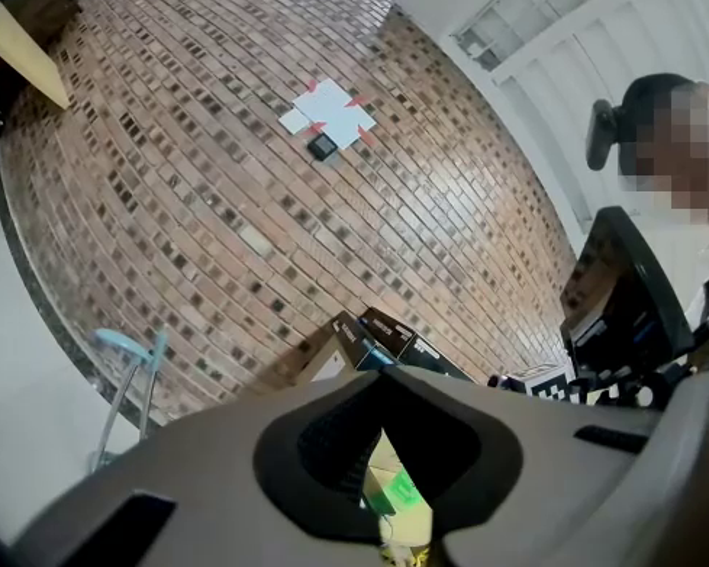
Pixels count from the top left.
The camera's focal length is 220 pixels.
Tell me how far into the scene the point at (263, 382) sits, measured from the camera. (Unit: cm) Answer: 77.1 centimetres.
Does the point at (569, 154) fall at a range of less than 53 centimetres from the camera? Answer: No.
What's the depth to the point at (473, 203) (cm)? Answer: 91.6 centimetres.
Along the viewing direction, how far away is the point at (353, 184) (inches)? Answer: 30.4 inches.
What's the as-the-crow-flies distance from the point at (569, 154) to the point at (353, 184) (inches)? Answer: 68.2 inches.
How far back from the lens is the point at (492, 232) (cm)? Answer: 96.3 centimetres.
